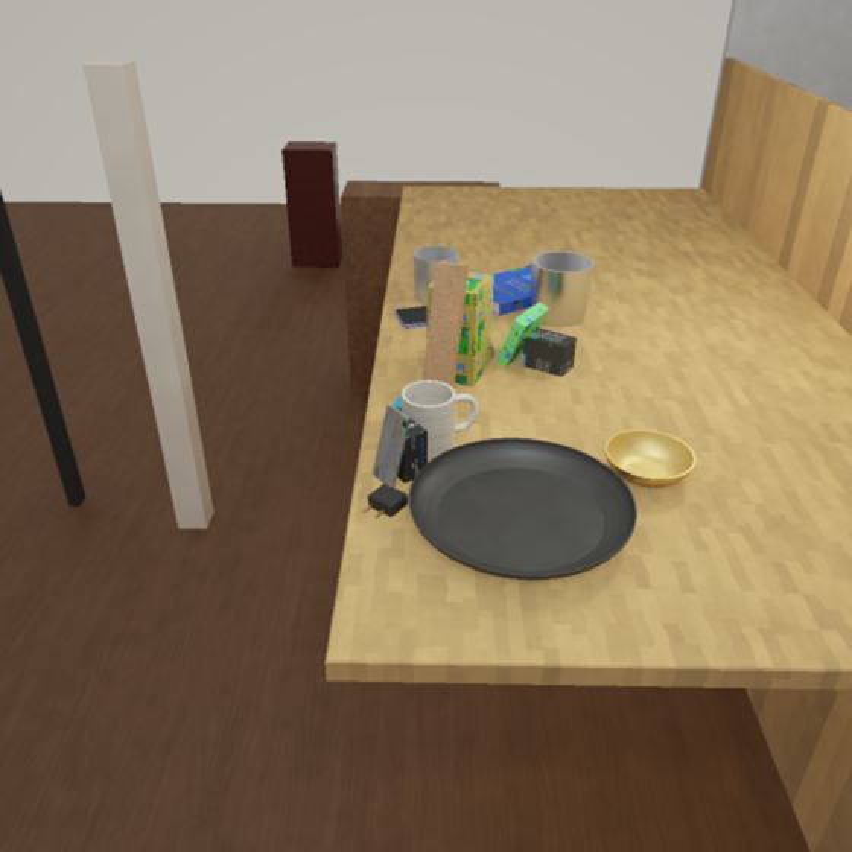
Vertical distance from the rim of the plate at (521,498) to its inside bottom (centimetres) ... 2.6
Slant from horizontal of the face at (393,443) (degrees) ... 75
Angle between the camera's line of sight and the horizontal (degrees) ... 32
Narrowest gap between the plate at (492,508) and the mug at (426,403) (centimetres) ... 2.5
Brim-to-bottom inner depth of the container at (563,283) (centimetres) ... 10.6
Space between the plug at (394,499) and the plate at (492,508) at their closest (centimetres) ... 0.8
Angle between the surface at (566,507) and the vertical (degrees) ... 90
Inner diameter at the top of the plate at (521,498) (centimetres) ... 27.3
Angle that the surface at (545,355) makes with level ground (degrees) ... 90
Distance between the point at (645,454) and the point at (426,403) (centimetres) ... 31.4
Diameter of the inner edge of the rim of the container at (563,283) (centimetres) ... 10.5
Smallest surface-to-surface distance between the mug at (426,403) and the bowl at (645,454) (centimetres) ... 18.3
